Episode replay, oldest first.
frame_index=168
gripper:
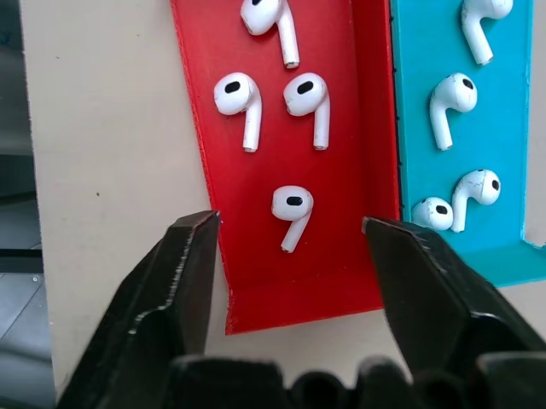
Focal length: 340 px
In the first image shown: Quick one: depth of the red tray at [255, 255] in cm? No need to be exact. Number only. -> 15
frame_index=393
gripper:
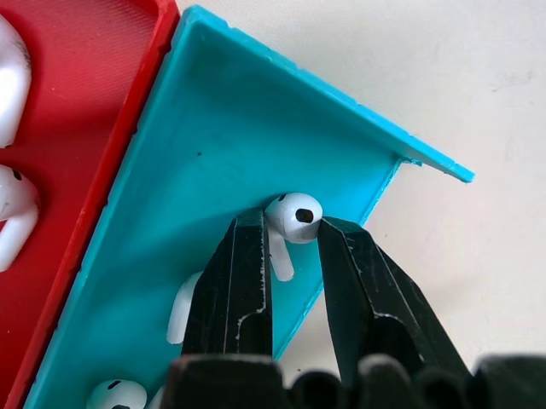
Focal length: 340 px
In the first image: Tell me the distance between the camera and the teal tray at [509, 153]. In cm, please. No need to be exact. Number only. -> 15
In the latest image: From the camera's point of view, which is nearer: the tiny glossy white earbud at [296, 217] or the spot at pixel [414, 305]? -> spot at pixel [414, 305]
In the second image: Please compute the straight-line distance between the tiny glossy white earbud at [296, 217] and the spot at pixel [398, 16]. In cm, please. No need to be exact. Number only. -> 6
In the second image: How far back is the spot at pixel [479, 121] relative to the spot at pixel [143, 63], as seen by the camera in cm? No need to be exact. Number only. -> 5
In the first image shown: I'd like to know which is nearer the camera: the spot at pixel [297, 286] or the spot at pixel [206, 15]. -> spot at pixel [206, 15]
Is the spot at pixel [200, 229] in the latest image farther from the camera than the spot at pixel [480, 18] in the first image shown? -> No
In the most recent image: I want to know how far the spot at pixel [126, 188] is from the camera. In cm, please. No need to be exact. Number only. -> 7
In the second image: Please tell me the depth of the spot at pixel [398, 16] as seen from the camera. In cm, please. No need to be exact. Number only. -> 10
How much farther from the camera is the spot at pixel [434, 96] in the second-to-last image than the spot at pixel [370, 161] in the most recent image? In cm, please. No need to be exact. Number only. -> 3
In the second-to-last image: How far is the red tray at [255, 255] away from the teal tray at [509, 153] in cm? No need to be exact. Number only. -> 12
